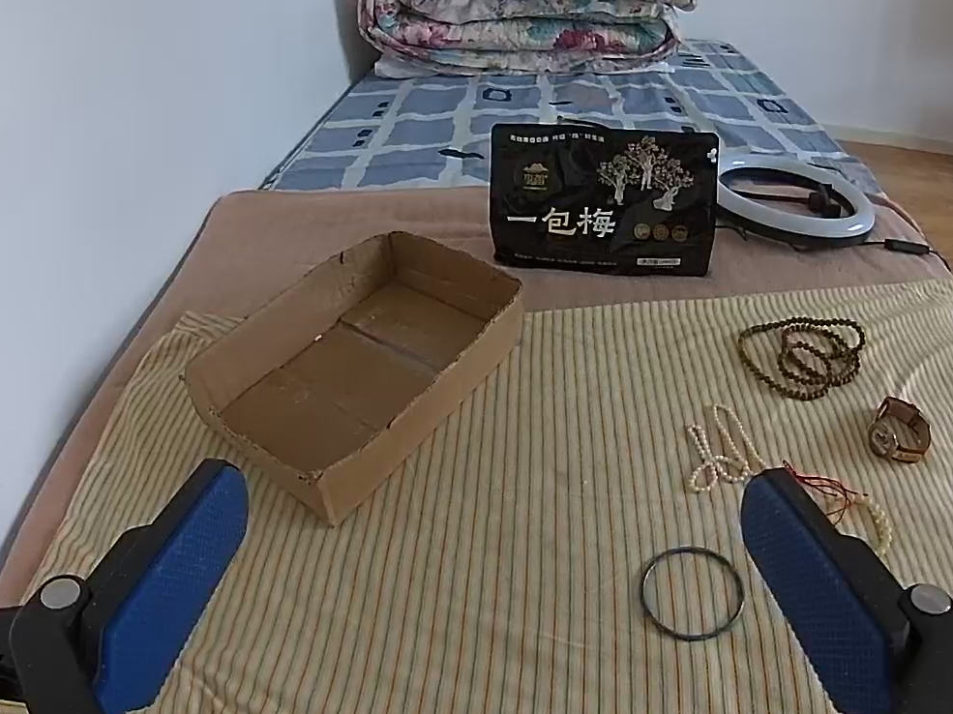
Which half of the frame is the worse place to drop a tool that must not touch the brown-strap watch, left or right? Right
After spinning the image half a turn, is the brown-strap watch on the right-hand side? No
